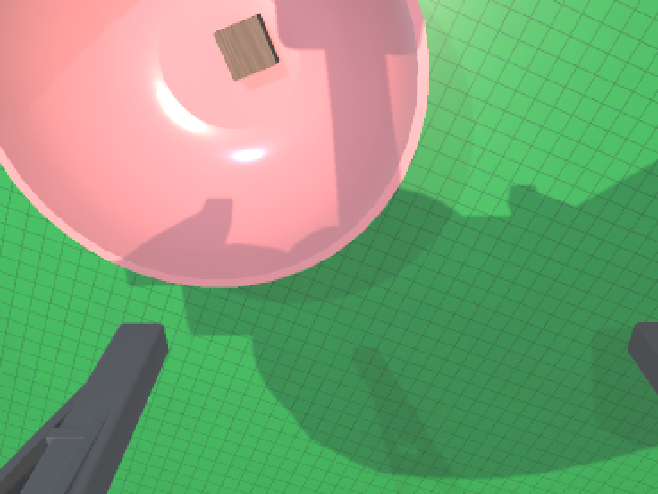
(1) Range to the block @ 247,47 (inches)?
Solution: approx. 7.5in
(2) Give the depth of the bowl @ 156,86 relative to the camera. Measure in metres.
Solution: approx. 0.206m
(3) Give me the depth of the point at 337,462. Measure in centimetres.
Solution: approx. 29.6cm
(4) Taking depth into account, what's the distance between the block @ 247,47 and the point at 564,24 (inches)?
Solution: approx. 4.4in
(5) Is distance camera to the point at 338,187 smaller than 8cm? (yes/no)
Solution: no
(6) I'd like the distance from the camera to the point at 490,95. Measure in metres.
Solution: approx. 0.208m
